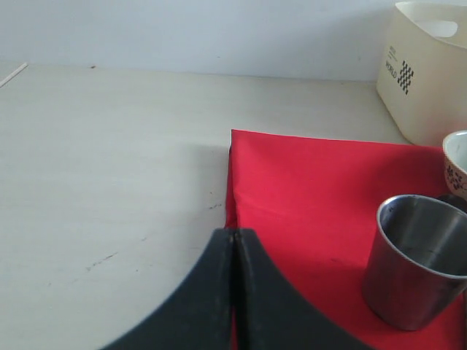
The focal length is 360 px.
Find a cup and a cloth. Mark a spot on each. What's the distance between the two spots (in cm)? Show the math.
Cup: pixel (416, 263), depth ≈ 23.1 cm
Cloth: pixel (306, 182), depth ≈ 40.4 cm
Offset in the image plane ≈ 5.2 cm
Depth offset = 40.4 - 23.1 = 17.3 cm
Straight-line distance = √(offset in the image plane² + depth offset²) = √(5.2² + 17.3²) = 18.1 cm
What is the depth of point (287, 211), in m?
0.368
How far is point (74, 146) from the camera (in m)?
0.457
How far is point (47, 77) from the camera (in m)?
0.613
